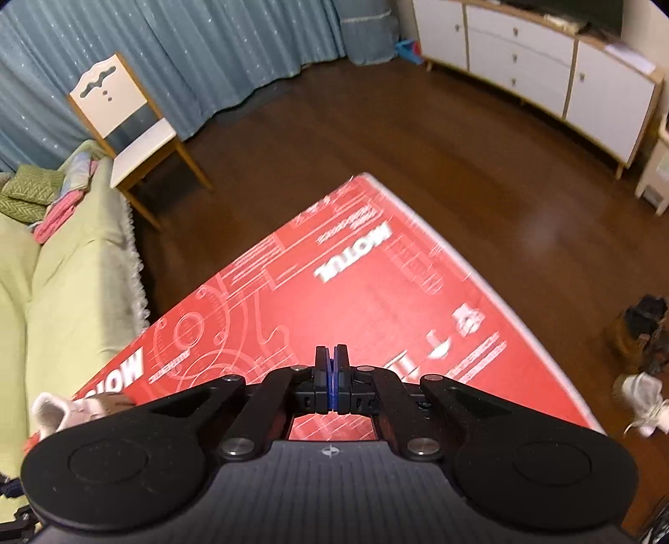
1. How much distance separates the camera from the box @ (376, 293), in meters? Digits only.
0.291
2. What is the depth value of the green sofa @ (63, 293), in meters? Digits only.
0.916
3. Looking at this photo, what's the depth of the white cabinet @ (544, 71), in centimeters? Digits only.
94.5
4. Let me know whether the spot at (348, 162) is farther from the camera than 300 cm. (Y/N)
N
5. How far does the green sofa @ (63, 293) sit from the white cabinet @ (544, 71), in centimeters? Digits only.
231.5
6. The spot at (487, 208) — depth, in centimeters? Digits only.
108.2
